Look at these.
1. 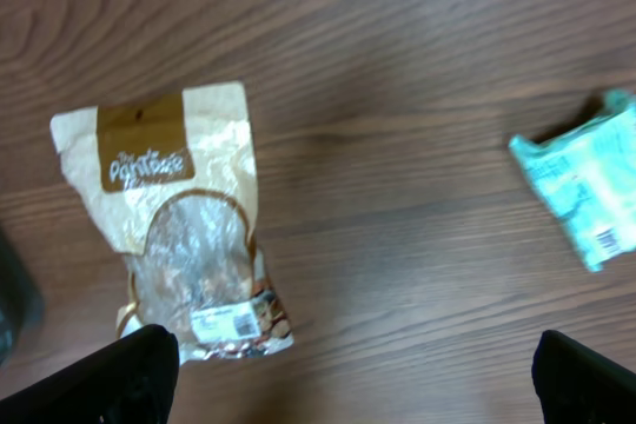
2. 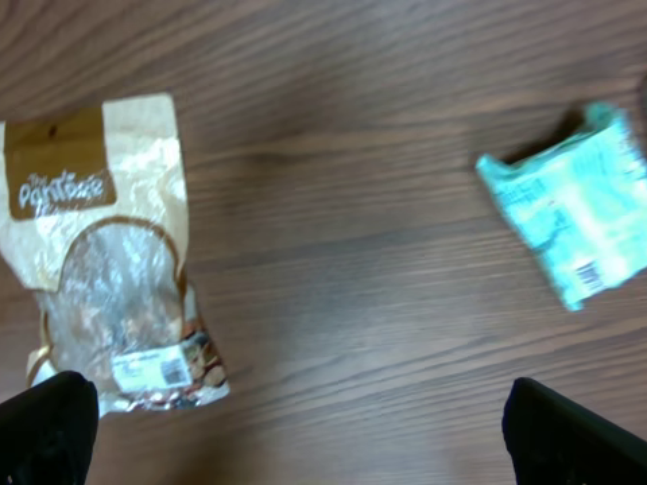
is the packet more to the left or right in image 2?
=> Left
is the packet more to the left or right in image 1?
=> Left
